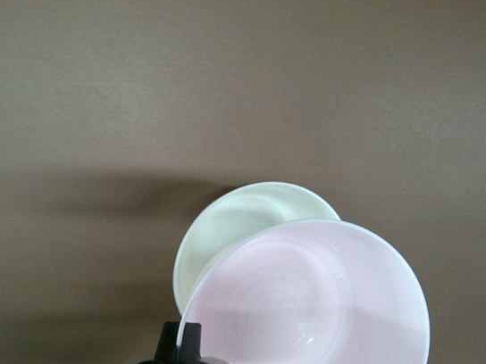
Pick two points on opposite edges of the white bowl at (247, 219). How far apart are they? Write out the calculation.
Physical span ≈ 11.2 cm
Edges: (173, 272), (309, 190)
Apparent span = √((309 - 173)² + (272 - 190)²) = 159 px
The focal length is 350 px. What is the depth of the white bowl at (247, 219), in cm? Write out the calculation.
Distance = focal length · physical span / apparent span = 350 · 11.2 / 159 = 24.7 cm
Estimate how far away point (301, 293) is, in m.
0.197
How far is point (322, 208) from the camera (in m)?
0.243
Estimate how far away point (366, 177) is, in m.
0.267
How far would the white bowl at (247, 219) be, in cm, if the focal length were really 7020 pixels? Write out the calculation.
Distance = focal length · physical span / apparent span = 7020 · 11.2 / 159 = 494.5 cm
